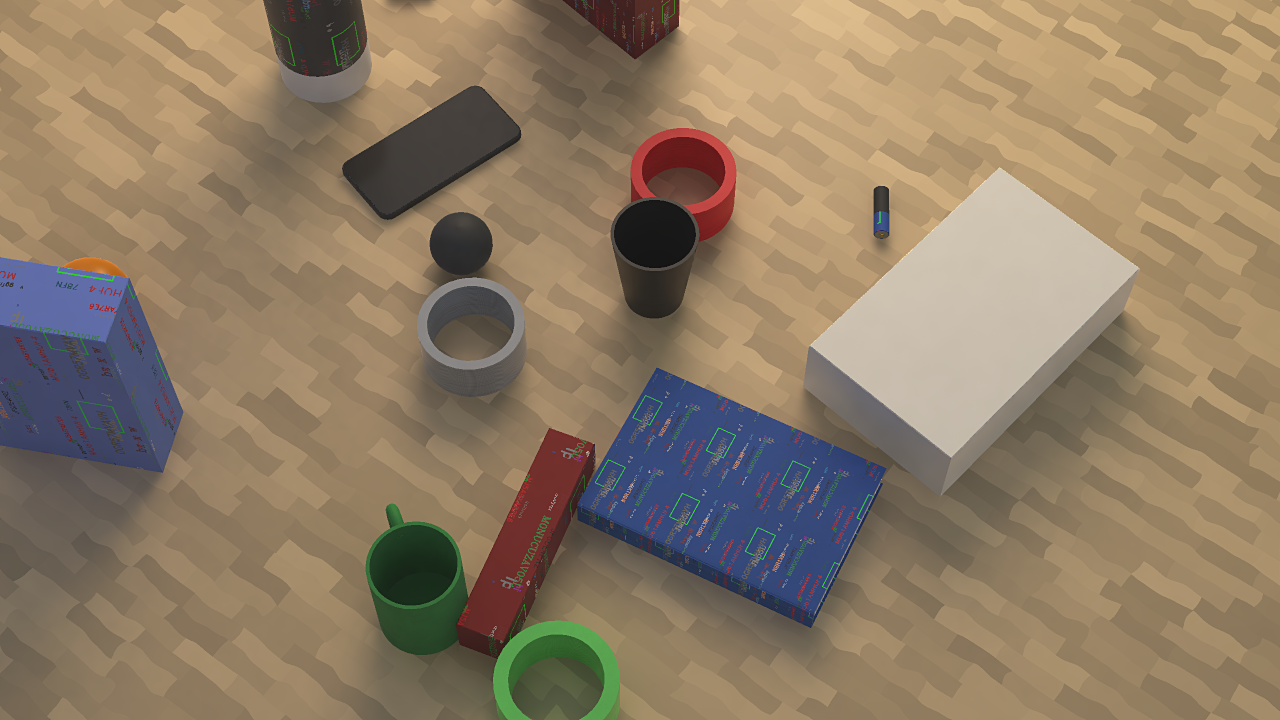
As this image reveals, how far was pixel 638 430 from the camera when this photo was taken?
172.0cm

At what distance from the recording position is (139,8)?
198.9 centimetres

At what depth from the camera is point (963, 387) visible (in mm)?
1694

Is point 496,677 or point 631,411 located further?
point 631,411

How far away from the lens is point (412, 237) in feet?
6.08

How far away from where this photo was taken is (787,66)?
1.95 metres

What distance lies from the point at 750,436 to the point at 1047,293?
28.6 cm

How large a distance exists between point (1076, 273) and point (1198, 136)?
26.0 centimetres

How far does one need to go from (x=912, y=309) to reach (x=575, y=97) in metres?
0.41

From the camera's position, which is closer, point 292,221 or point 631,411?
point 631,411

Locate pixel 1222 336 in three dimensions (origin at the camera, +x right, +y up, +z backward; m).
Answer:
(0.520, 0.021, -1.802)

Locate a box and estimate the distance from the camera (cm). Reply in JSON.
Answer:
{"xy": [526, 543], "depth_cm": 165.2}

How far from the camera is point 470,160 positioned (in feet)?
6.19

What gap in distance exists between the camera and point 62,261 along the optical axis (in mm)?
1840

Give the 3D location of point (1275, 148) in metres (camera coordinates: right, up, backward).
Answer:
(0.600, 0.200, -1.906)

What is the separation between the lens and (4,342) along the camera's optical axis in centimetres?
157.3

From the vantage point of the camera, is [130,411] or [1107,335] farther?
[1107,335]

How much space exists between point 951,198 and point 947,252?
0.13 m
